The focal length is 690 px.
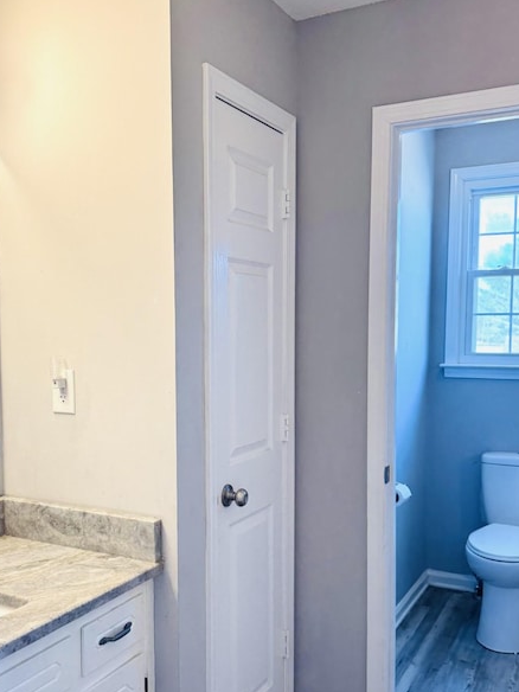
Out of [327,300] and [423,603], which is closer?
[327,300]

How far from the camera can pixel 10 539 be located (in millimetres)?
1935

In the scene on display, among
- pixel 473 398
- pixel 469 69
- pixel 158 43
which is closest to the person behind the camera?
pixel 158 43

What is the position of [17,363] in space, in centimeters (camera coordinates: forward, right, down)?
(198, -70, 5)

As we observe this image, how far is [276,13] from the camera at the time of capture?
2.24m

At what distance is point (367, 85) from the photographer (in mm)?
2286

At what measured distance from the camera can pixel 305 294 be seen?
7.83 ft

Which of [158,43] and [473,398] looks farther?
[473,398]

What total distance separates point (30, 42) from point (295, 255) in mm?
1026

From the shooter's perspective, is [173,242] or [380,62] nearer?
[173,242]

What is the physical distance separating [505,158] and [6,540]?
2.93m

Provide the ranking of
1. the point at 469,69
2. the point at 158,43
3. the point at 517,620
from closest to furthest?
the point at 158,43 → the point at 469,69 → the point at 517,620

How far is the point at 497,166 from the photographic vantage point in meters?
3.57

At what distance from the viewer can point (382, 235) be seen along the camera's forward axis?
2266 millimetres

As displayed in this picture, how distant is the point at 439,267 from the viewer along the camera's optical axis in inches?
147

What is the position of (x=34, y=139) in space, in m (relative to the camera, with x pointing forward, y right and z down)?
(1.92, -0.62, -0.57)

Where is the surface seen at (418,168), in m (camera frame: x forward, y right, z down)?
(3.44, 0.77, -0.85)

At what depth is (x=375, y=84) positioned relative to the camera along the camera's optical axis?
2.28 meters

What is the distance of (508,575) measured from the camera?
298cm

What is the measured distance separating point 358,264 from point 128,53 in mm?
967

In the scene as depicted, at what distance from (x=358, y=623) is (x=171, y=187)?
156 cm

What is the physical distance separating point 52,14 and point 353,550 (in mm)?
1855

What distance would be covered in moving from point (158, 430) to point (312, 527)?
882 mm
